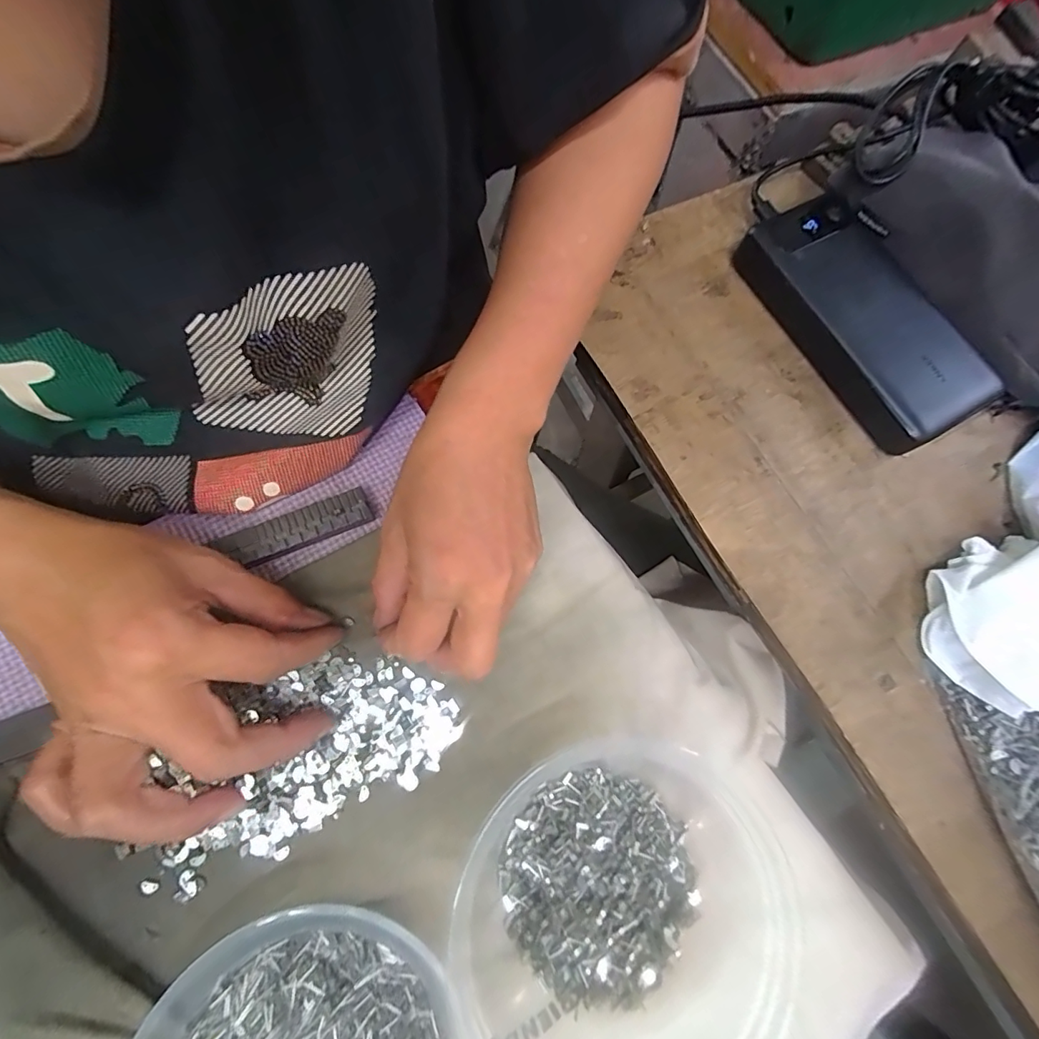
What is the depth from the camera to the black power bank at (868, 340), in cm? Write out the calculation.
Opposite edges: (775, 215), (951, 428)
Real span parallel to the image plane ≈ 16.2 cm
Span in the image = √((951 − 775)² + (428 − 215)²) = 276 px
Focal length ≈ 490 px
Depth = focal length × real span / span in the image = 490 × 16.2 / 276 = 28.8 cm
